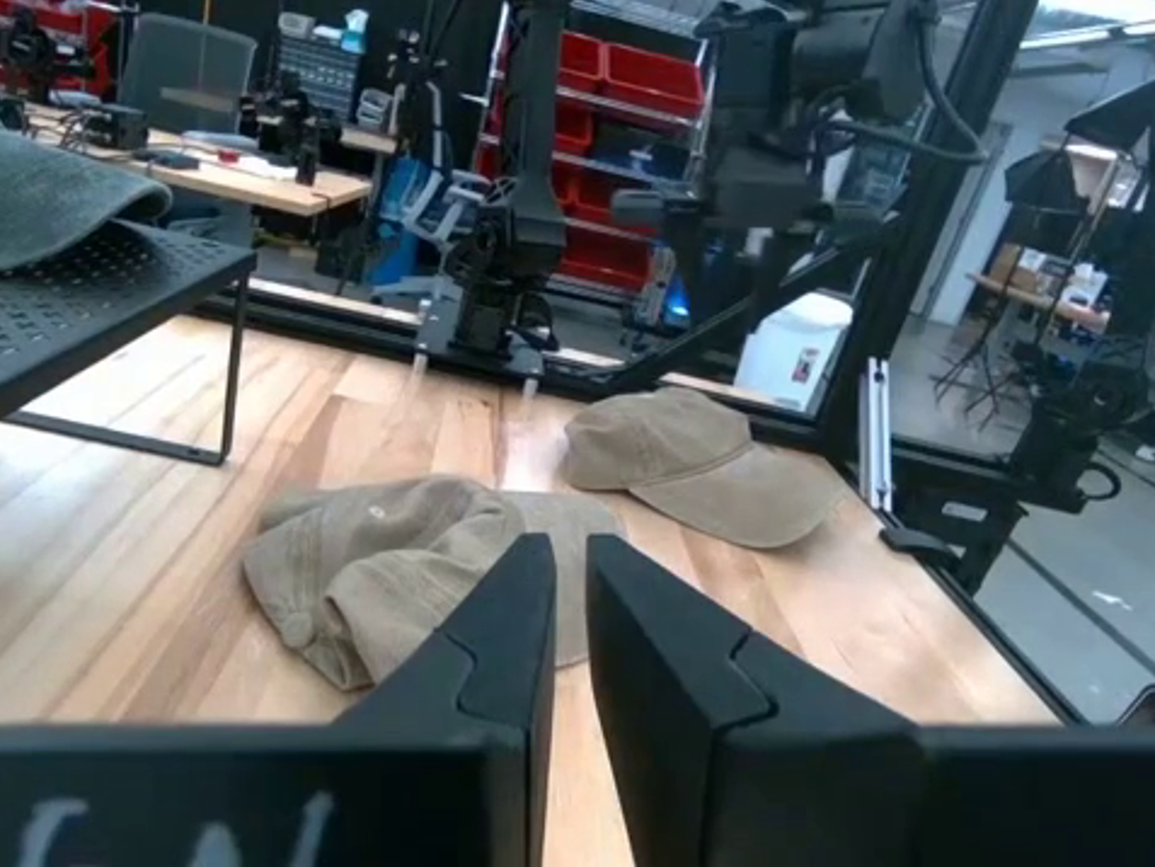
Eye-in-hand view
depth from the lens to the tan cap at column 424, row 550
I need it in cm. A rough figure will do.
Looks like 37cm.
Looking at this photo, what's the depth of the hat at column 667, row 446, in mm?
Its depth is about 583mm.
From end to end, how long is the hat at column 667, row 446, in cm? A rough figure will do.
around 20cm
